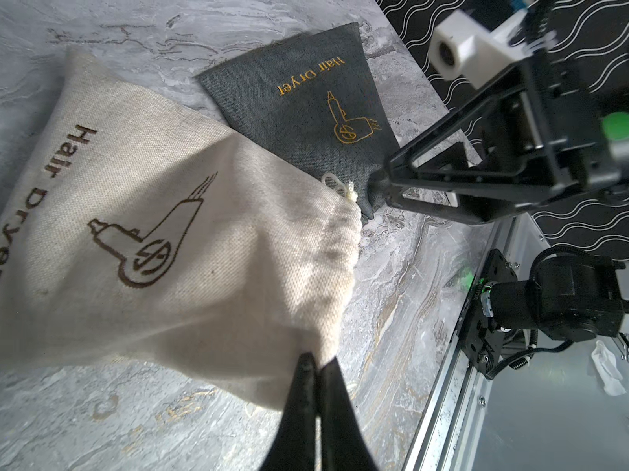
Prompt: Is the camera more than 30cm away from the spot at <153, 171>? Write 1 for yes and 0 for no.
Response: 0

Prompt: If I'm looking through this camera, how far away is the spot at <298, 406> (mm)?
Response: 72mm, roughly.

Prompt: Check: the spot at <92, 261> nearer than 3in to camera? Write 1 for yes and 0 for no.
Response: 0

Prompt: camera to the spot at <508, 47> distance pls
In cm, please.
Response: Maybe 18.1cm.

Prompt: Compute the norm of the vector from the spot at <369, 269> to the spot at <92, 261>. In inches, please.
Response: Around 10.1in.

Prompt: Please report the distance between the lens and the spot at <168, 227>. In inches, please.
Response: Looks like 6.5in.

